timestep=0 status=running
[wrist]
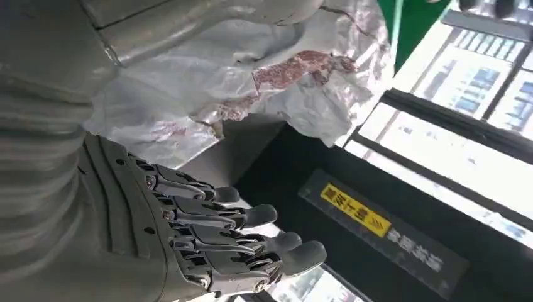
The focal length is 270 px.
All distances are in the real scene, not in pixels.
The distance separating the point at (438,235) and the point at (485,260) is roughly 5 cm.
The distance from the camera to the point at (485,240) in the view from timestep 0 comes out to 30 cm.
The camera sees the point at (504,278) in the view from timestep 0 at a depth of 28 cm.
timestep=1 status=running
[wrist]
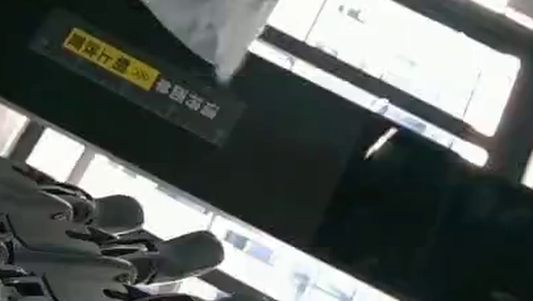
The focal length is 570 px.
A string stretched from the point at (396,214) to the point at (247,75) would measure 18 cm.
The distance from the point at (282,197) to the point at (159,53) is 17 cm.
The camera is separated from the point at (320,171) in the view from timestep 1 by 52 cm.
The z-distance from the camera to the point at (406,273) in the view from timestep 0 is 31 cm.
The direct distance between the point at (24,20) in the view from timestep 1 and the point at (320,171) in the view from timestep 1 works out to 31 cm.
